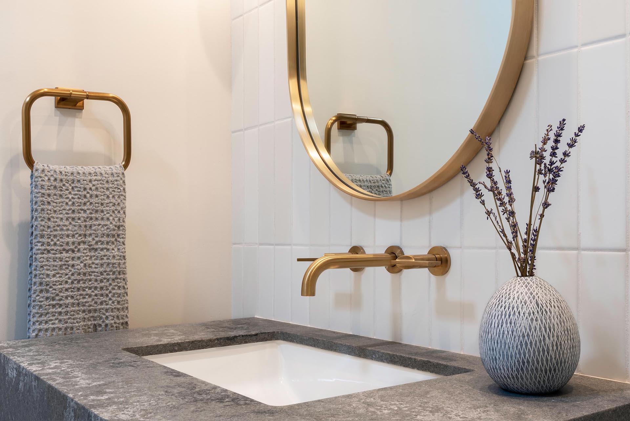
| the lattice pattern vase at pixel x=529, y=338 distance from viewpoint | 1.11 metres |
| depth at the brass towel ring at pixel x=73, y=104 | 1.66 metres |
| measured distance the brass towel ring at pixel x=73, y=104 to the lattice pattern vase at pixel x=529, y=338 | 0.97 metres |
